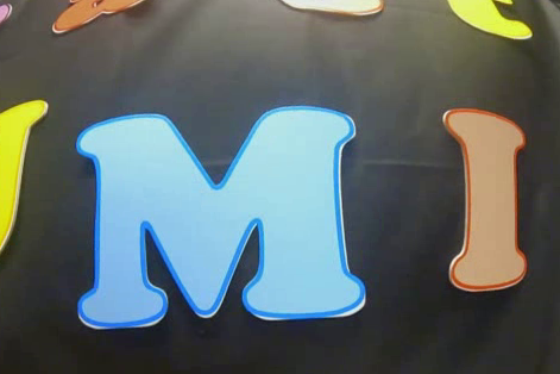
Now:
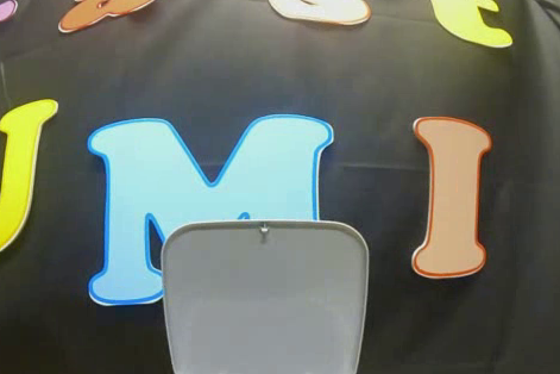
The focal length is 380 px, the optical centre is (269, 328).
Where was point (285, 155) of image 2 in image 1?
[302, 151]
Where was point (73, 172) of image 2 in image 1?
[62, 176]
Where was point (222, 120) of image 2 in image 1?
[228, 115]
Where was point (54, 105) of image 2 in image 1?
[43, 106]
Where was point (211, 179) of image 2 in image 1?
[215, 180]
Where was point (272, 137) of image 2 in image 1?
[286, 132]
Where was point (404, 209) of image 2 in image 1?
[439, 211]
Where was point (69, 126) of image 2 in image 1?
[59, 128]
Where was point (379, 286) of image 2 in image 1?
[414, 301]
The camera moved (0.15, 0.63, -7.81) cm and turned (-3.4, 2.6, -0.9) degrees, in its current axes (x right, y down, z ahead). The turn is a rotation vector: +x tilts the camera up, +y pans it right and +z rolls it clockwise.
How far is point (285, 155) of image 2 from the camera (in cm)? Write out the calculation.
Match in image 1: (302, 151)
Lens distortion: too large to triangulate
Depth by eye ≈ 47.7 cm
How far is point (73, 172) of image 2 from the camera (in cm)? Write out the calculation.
Match in image 1: (62, 176)
Lens distortion: too large to triangulate
Depth by eye ≈ 46.5 cm
